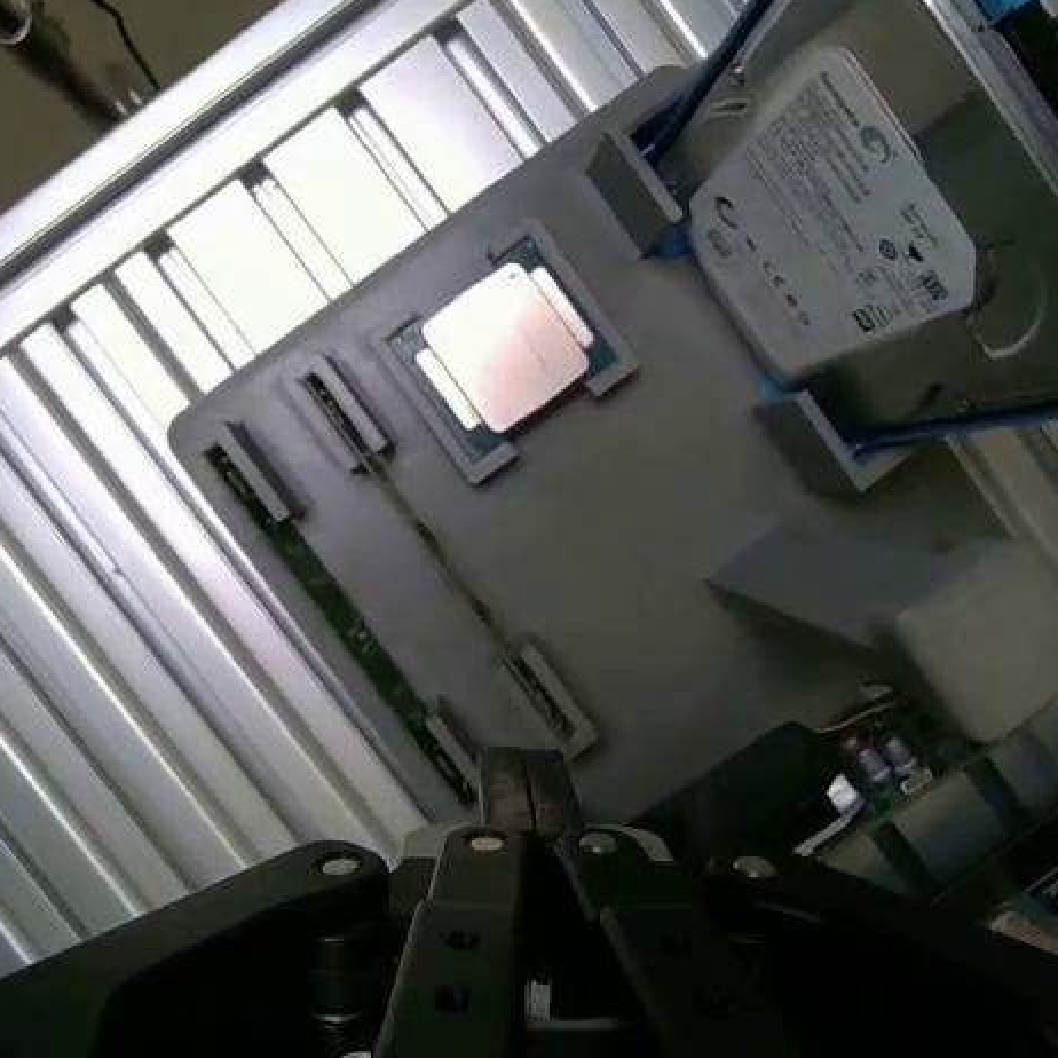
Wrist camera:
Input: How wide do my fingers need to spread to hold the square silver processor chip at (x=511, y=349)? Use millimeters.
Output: about 44 mm
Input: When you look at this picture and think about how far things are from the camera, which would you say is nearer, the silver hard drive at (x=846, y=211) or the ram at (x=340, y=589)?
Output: the silver hard drive
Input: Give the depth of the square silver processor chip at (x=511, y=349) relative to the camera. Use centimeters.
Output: about 27.8 cm
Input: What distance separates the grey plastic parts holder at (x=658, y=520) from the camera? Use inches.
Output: about 11.6 in
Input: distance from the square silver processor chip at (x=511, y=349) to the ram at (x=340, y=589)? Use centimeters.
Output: about 9.3 cm
